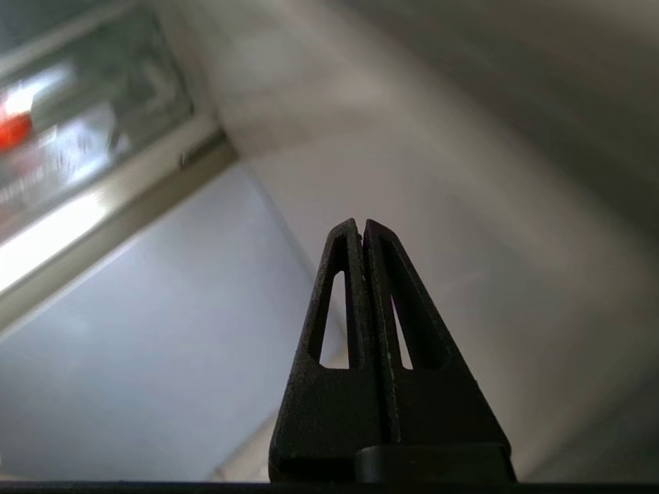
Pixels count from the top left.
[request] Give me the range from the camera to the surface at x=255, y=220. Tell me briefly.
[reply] Depth: 731 millimeters.
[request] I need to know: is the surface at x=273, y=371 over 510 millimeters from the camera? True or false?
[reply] True.
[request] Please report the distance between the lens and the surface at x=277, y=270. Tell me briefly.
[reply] Roughly 848 millimeters from the viewpoint.
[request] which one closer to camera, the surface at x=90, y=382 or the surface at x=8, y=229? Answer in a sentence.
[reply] The surface at x=8, y=229 is the nearer one.
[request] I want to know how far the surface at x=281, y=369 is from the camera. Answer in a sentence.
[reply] I'd estimate 1077 millimeters.
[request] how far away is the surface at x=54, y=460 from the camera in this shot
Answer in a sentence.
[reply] Its depth is about 699 millimeters.
